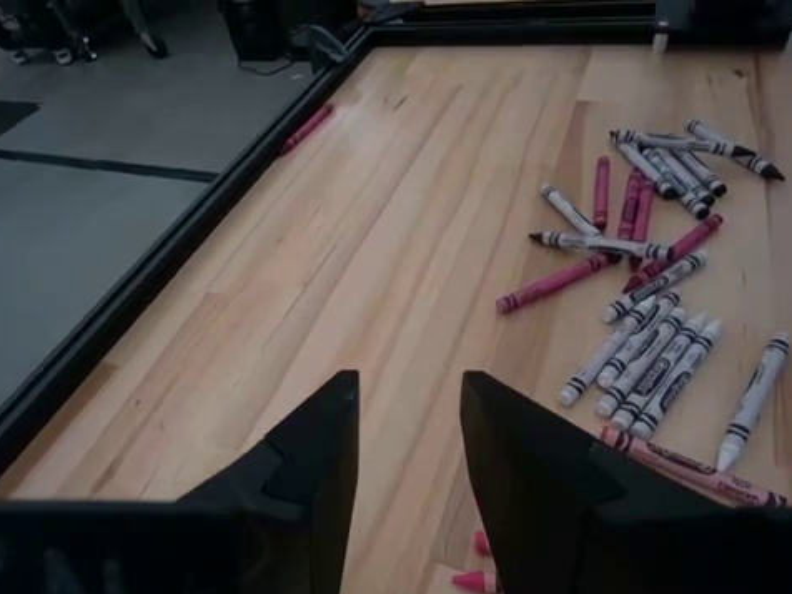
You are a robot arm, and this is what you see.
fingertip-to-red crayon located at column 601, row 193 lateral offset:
right by 16 cm
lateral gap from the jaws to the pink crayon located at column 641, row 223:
right by 17 cm
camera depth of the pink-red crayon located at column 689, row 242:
33 cm
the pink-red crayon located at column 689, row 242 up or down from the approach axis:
down
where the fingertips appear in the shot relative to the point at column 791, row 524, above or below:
above
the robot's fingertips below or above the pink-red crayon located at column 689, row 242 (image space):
below
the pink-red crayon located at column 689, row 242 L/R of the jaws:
right
